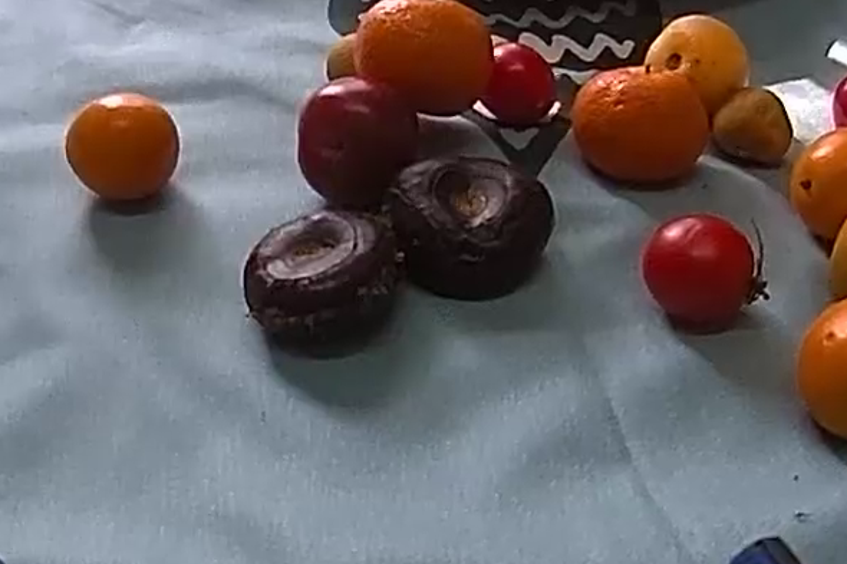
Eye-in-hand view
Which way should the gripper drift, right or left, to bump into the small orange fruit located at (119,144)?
left
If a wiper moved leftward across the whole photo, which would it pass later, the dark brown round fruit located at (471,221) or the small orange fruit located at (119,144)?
the small orange fruit
